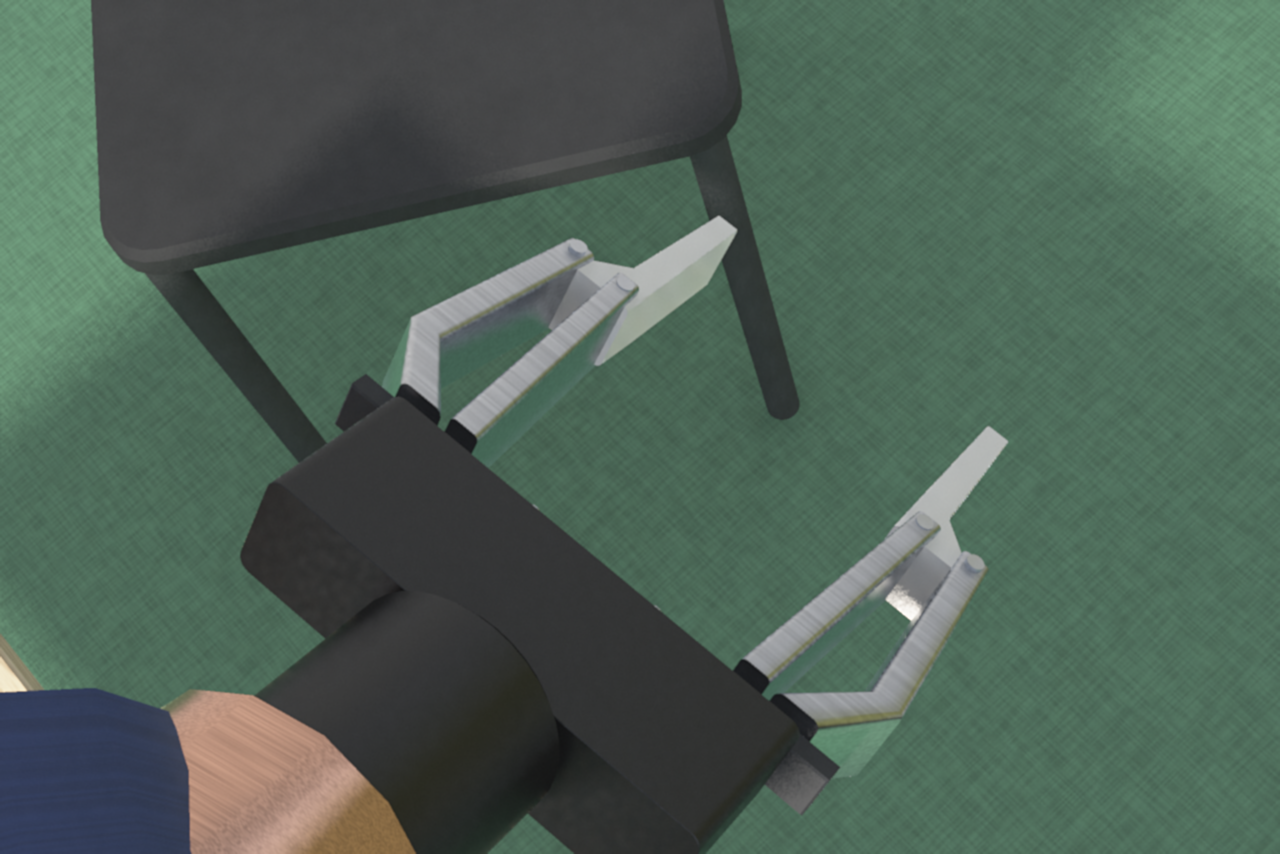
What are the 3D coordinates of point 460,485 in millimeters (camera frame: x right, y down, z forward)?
(-38, 12, 457)

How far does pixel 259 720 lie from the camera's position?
1.230 feet

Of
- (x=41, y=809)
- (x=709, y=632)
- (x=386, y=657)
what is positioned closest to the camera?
(x=41, y=809)

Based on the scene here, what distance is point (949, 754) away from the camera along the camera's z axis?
1.666 metres

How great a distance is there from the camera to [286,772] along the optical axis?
36.6 cm

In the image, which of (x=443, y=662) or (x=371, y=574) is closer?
(x=443, y=662)

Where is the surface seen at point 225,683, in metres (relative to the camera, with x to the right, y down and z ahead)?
(-0.345, 0.214, 1.801)

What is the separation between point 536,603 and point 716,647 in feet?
4.277

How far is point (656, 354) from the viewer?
1855 mm

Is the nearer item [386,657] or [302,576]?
[386,657]

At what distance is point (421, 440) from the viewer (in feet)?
1.513

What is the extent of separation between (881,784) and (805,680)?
103 mm

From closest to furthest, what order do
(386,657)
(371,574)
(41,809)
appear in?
(41,809) → (386,657) → (371,574)

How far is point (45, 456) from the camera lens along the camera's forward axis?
192.4cm

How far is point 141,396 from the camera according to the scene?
1932mm

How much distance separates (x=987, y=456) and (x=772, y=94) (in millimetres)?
1437

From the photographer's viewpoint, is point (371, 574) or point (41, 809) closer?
point (41, 809)

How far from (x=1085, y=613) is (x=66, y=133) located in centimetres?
106.2

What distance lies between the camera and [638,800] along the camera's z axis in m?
0.422

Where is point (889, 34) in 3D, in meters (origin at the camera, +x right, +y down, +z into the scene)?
(0.224, -0.353, 1.946)

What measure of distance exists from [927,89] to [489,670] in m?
1.569

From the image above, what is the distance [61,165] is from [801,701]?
172.9 cm

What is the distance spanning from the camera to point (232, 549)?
1852mm
